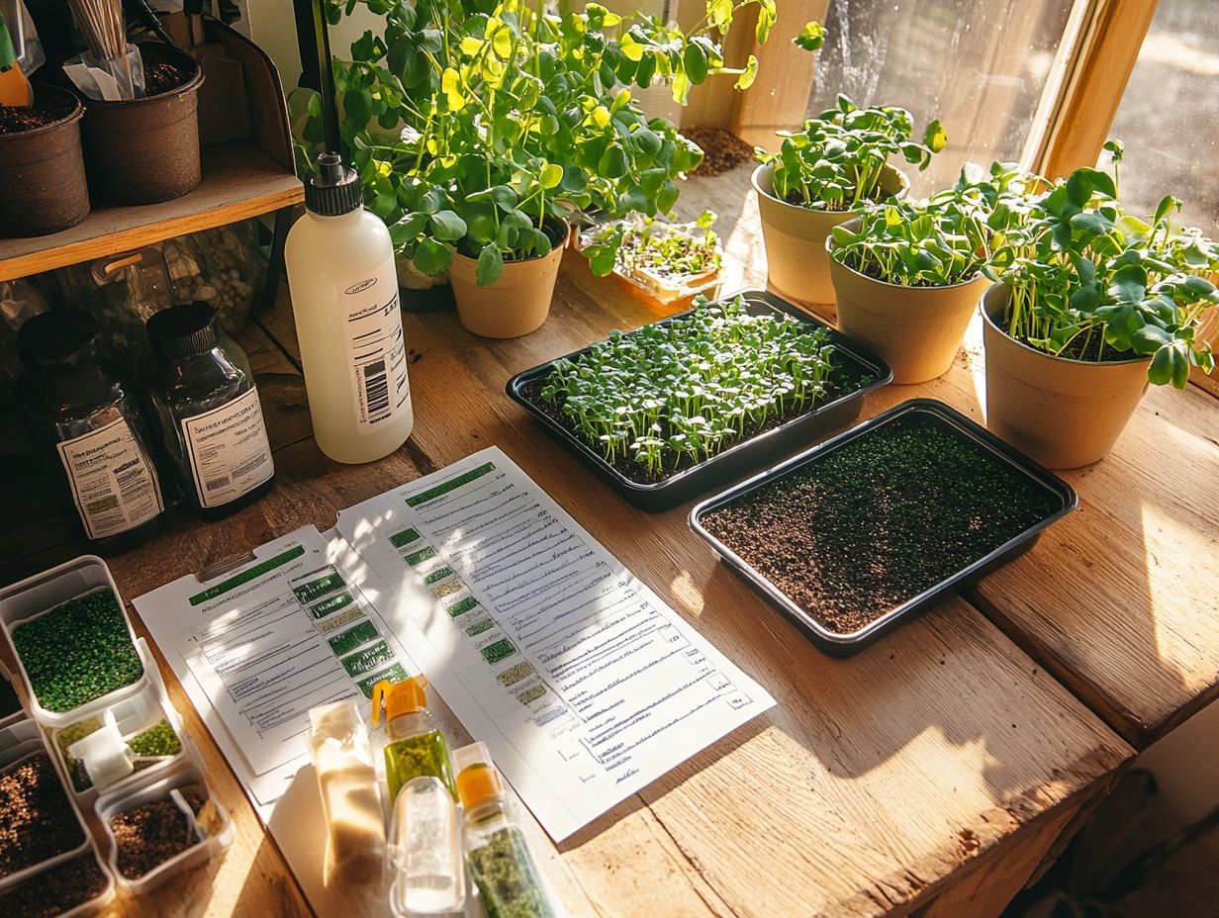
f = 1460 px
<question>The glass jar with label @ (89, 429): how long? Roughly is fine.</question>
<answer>142 mm</answer>
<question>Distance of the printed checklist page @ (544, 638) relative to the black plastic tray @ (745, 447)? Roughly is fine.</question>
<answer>192 mm</answer>
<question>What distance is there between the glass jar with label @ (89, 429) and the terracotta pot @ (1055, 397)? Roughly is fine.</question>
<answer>593 mm</answer>
